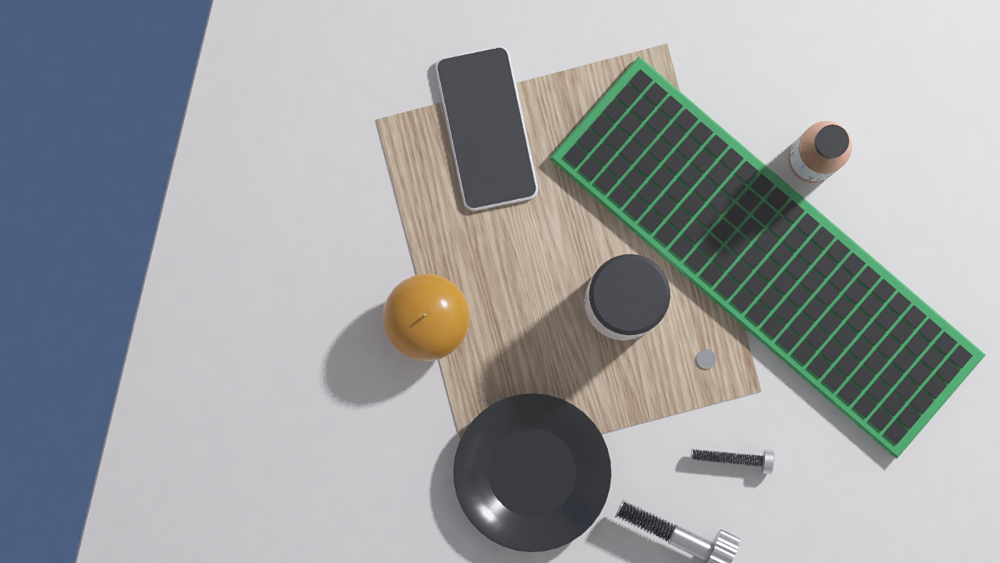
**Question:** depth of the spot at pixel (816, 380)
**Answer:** approximately 2.25 m

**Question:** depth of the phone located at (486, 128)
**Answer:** approximately 2.27 m

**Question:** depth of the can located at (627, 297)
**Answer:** approximately 2.16 m

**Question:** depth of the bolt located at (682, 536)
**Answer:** approximately 2.22 m

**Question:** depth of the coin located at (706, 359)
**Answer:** approximately 2.26 m

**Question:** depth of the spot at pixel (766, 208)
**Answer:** approximately 2.26 m

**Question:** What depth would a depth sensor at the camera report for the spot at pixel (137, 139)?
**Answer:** approximately 3.11 m

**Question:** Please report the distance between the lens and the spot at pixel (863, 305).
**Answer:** approximately 2.25 m

